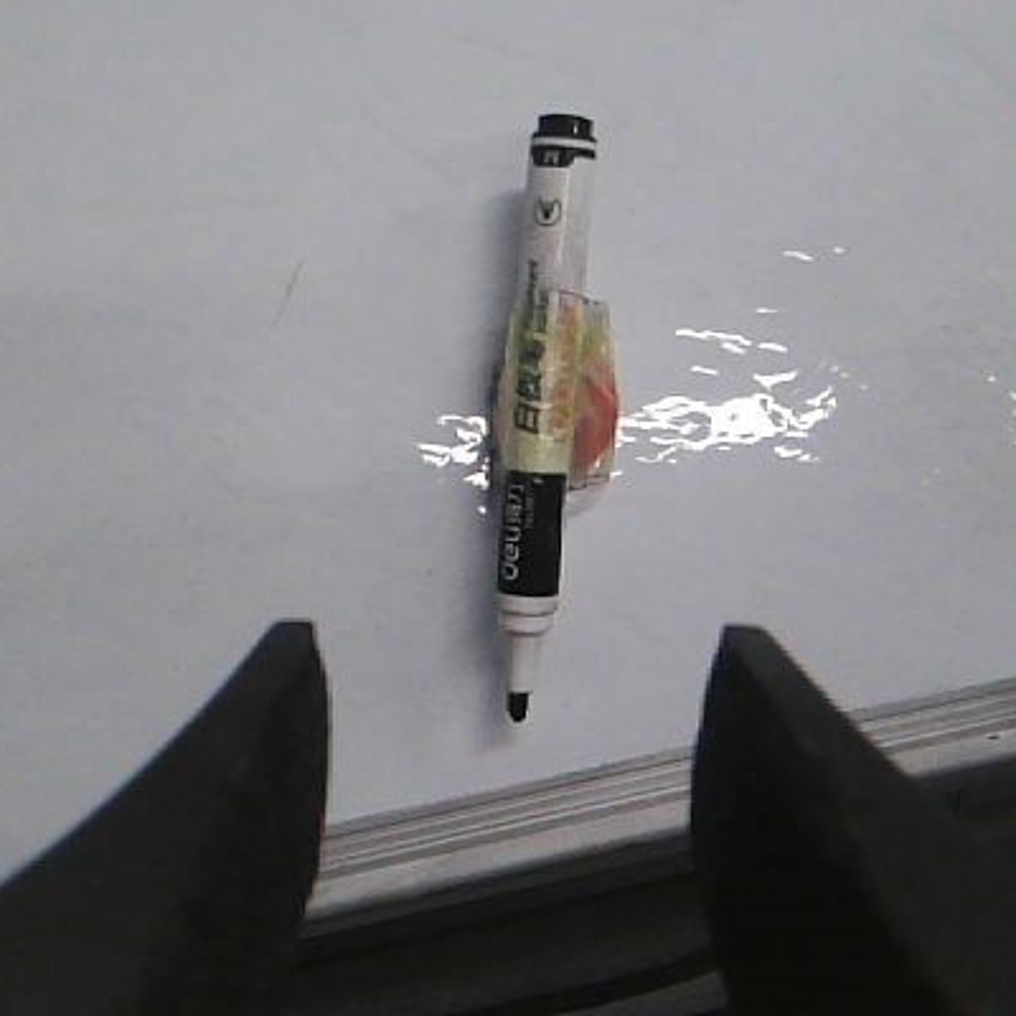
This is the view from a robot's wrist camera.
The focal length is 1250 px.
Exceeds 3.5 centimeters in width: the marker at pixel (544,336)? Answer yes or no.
no
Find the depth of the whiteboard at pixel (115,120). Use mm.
291 millimeters
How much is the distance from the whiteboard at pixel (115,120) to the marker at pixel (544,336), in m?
0.112 meters
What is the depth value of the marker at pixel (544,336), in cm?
27.6 centimeters
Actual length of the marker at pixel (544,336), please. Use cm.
13.5 centimeters
